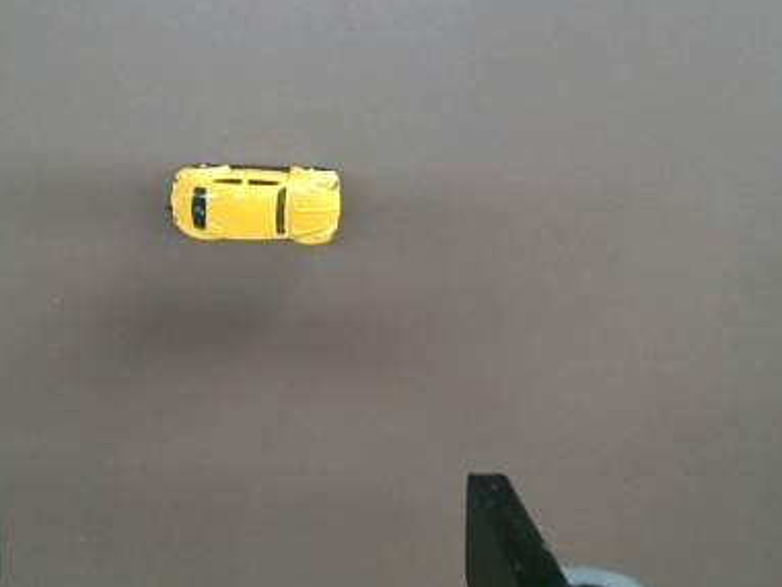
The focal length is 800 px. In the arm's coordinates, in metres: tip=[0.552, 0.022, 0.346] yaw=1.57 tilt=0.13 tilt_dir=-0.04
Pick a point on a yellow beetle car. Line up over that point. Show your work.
Yellow beetle car: at (221, 200)
Where the gripper would land: (269, 176)
Gap right in the image ≈ -0.028 m
Gap up in the image ≈ -0.011 m
Image right, in the arm's axes = (cos(yaw), sin(yaw)) = (cos(1.57), sin(1.57)) = (0.001, 1.000)
Image up, in the arm's axes = (-sin(yaw), cos(yaw)) = (-1.000, 0.001)
Move = gap right · image right + gap up · image up = -0.028 · (0.001, 1.000) + (-0.011) · (-1.000, 0.001) = (0.011, -0.028) m
Target = tip + move = (0.552, 0.022) + (0.011, -0.028) = (0.563, -0.006) m
Length of the move = √(0.011² + (-0.028)²) = 0.030 m
Already lined up (within 0.02 m)? 0.030 ≥ 0.02, so no
